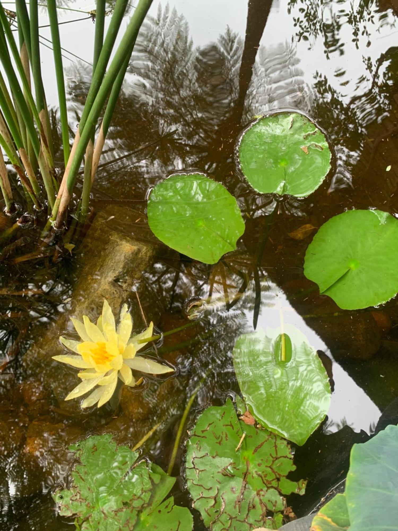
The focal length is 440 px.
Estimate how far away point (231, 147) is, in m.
0.65
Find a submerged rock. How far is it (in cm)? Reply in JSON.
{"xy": [88, 293], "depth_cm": 59.2}
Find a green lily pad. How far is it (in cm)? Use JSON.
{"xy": [282, 381], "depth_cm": 52.0}
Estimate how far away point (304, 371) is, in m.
0.53
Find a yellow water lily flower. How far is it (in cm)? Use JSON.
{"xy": [107, 355], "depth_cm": 48.5}
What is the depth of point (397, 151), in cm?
64.7
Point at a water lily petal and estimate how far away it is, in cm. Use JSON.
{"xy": [147, 365], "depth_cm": 52.3}
